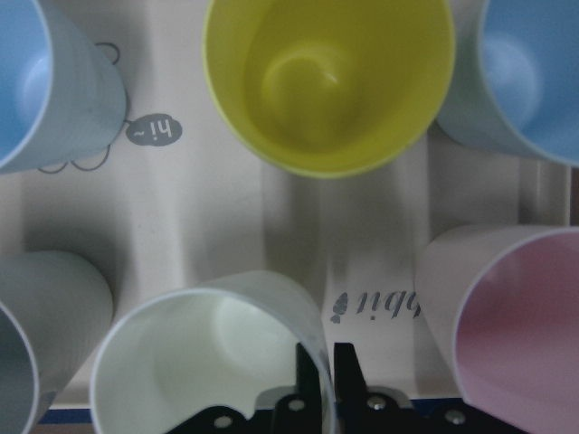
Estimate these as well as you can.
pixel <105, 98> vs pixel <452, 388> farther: Pixel <452, 388>.
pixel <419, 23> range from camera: 138 mm.
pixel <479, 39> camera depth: 125 mm.
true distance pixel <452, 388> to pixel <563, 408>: 72 mm.
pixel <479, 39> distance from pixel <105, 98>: 142 mm.
